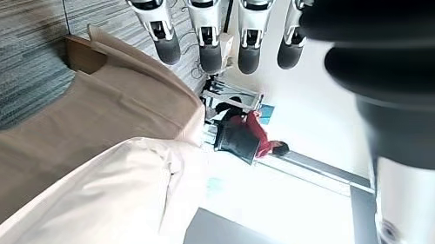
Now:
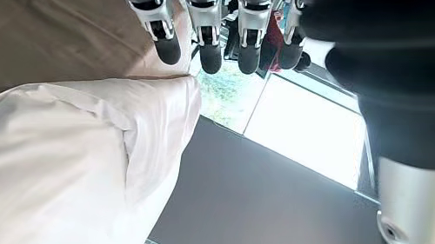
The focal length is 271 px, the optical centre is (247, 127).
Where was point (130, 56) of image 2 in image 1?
[175, 128]
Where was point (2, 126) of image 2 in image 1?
[123, 158]
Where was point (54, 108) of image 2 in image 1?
[146, 152]
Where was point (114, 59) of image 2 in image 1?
[168, 130]
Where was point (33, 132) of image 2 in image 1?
[135, 165]
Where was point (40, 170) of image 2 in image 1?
[135, 189]
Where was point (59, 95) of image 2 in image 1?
[149, 144]
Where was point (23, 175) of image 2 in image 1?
[128, 191]
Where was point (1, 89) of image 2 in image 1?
[108, 146]
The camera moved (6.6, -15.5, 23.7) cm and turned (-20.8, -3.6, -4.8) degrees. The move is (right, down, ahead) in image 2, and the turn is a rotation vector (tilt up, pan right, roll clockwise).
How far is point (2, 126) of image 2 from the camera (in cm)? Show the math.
Match in image 1: (123, 158)
Lens distortion: small
With the camera's turn undone = (123, 158) rotated by (20.8, 3.6, 4.8) degrees = (142, 49)
Shift in x = 142 − 2 = 140 px
Pixels from centre = 142 − 247 = -105 px
Depth = (focal length × move right − pixels from centre × move ahead) / shift = (271 × 6.6 − (-105) × 23.7) / 140 = (1788.6 − (-2488.5)) / 140 = 4277.1 / 140 = 30.6 cm
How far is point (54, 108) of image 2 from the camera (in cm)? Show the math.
Match in image 1: (146, 152)
Lens distortion: small
With the camera's turn undone = (146, 152) rotated by (20.8, 3.6, 4.8) degrees = (164, 44)
Shift in x = 164 − 54 = 110 px
Pixels from centre = 164 − 247 = -83 px
Depth = (focal length × move right − pixels from centre × move ahead) / shift = (271 × 6.6 − (-83) × 23.7) / 110 = (1788.6 − (-1967.1)) / 110 = 3755.7 / 110 = 34.1 cm
